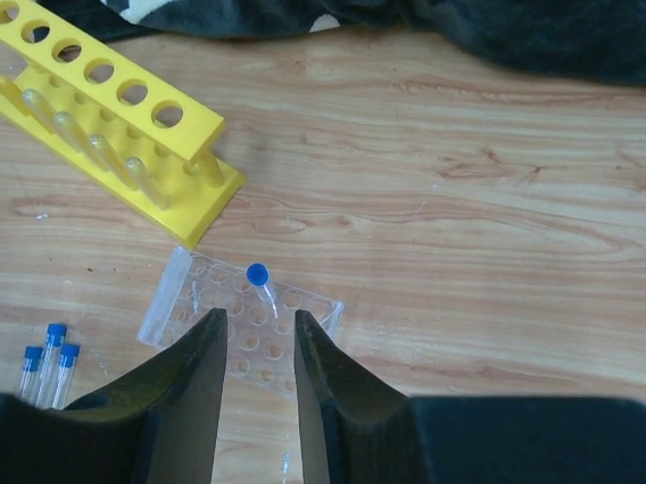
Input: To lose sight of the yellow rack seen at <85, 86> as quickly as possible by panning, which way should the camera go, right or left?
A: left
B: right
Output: B: right
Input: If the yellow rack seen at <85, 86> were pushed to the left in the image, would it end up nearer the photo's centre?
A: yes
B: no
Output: B: no
